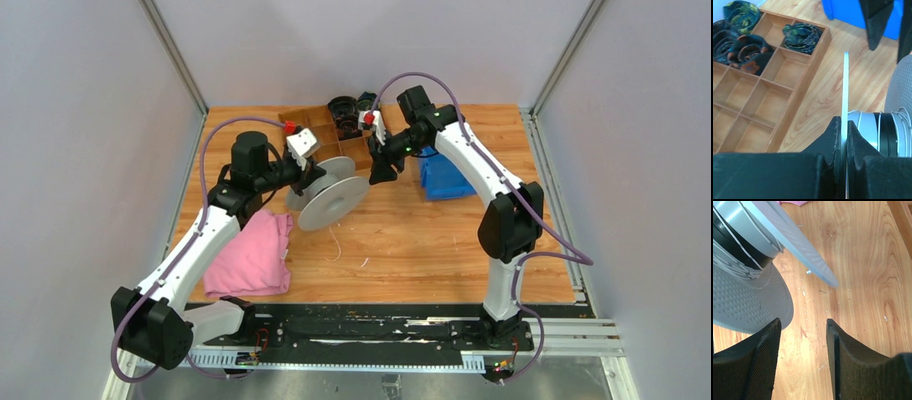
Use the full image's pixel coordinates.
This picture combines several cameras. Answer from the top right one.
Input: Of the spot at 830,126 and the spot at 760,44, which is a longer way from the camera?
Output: the spot at 760,44
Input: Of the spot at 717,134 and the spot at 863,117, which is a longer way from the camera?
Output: the spot at 717,134
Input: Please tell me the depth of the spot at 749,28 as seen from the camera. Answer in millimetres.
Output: 481 mm
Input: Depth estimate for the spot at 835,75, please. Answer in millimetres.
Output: 443 mm
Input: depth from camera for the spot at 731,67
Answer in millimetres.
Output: 453 mm
